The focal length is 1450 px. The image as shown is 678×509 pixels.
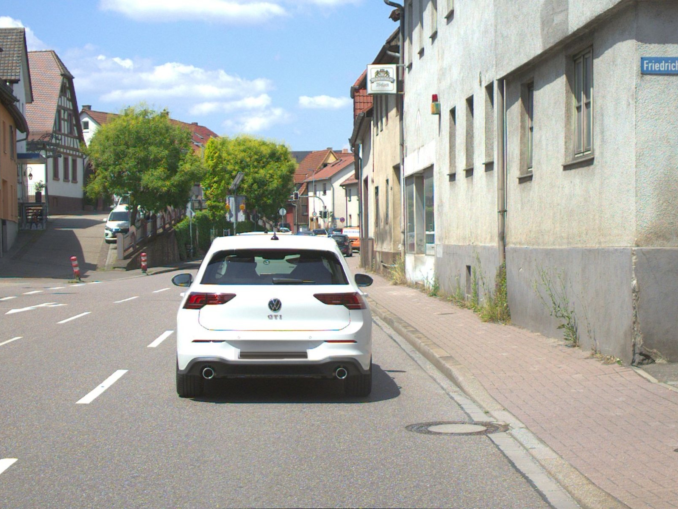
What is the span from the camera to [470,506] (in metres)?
8.07

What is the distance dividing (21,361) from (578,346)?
6211mm

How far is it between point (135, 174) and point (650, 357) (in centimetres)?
5473

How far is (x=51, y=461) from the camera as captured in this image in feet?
30.8

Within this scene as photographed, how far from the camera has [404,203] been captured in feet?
128

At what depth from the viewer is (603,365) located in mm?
14046

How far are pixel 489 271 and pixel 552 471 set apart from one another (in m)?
14.0

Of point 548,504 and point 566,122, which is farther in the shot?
point 566,122

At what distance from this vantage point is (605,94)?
15117 millimetres

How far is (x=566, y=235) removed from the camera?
16.7 m

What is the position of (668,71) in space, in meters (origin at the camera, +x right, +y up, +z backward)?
(3.00, 1.65, -13.26)

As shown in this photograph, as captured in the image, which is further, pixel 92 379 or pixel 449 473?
pixel 92 379

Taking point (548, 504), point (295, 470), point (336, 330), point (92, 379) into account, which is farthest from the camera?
point (92, 379)

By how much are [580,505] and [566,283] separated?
878 cm

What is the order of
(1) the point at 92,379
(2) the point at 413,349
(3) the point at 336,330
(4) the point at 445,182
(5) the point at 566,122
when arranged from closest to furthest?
(3) the point at 336,330 < (1) the point at 92,379 < (5) the point at 566,122 < (2) the point at 413,349 < (4) the point at 445,182

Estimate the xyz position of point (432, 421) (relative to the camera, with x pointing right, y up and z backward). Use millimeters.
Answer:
(747, -1324, -11602)

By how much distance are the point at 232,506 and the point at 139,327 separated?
14294 millimetres

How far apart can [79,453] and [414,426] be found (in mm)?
2715

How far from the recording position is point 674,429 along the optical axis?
10.3 m

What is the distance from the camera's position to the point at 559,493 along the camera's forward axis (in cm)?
854

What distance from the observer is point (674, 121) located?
1322 centimetres

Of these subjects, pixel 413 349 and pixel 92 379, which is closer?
pixel 92 379

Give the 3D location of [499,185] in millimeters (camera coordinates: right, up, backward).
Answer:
(2468, 1054, -22332)
